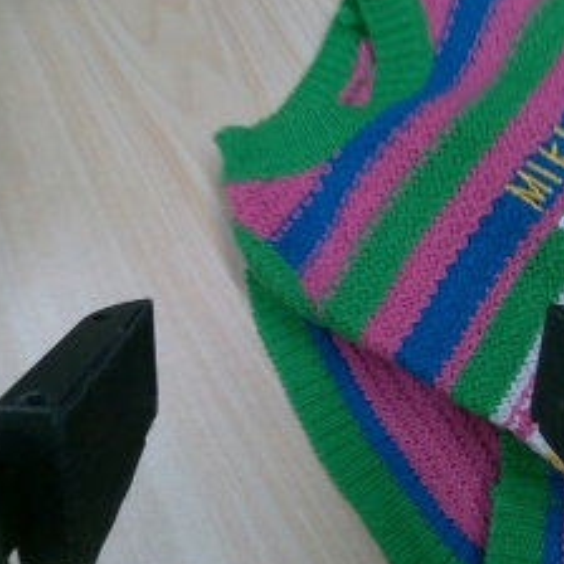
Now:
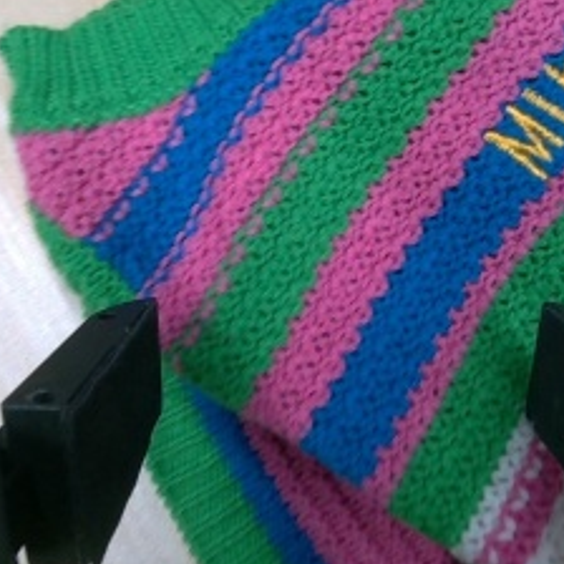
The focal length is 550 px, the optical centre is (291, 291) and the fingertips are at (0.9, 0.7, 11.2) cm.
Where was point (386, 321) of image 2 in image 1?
[446, 292]
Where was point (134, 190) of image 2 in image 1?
[294, 215]
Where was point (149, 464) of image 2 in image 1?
[288, 391]
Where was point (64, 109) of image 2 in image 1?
[255, 169]
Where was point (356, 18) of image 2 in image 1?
[426, 121]
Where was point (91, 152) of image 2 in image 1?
[270, 193]
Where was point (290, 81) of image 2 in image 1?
[388, 155]
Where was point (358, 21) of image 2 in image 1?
[428, 123]
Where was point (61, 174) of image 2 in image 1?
[254, 204]
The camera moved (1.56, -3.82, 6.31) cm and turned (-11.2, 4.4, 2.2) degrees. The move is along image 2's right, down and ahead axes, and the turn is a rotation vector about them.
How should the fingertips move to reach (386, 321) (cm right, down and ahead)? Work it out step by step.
Match in image 1: (446, 292)
Lens distortion: small
Without the rotation = (446, 292) rotated by (11.2, -4.4, -2.2) degrees = (402, 179)
Parallax in y = 179 - 321 = -142 px
Pixels from centre = 179 - 291 = -112 px
Depth = (focal length * move down - pixels from centre * move ahead) / parallax = (550 * (-3.82) - (-112) * 6.31) / (-142) = (-2101 - (-706.72)) / (-142) = -1394.28 / (-142) = 9.8 cm
Right of the camera = (x - centre x) * depth / focal length = (386 - 291) * 9.8 / 550 = 1.7 cm
Down from the camera = (y - centre y) * depth / focal length = (321 - 291) * 9.8 / 550 = 0.5 cm
From the fingertips = (right, down, depth) - fingertips = (1.7, 0.5, 9.8) - (0.9, 0.7, 11.2) = (0.8, -0.2, -1.4) cm
Between the fingers? yes
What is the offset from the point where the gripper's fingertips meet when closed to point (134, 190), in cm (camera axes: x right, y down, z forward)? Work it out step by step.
Match in image 1: (294, 215)
Lens distortion: small
Without the rotation = (294, 215) rotated by (11.2, -4.4, -2.2) degrees = (245, 101)
Parallax in x = 245 - 134 = 111 px
Pixels from centre = 245 - 291 = -46 px
Depth = (focal length * move right - pixels from centre * move ahead) / parallax = (550 * 1.56 - (-46) * 6.31) / 111 = (858 - (-290.26)) / 111 = 1148.26 / 111 = 10.3 cm
Right of the camera = (x - centre x) * depth / focal length = (134 - 291) * 10.3 / 550 = -2.9 cm
Down from the camera = (y - centre y) * depth / focal length = (190 - 291) * 10.3 / 550 = -1.9 cm
From the fingertips = (right, down, depth) - fingertips = (-2.9, -1.9, 10.3) - (0.9, 0.7, 11.2) = (-3.8, -2.6, -0.9) cm
Between the fingers? no
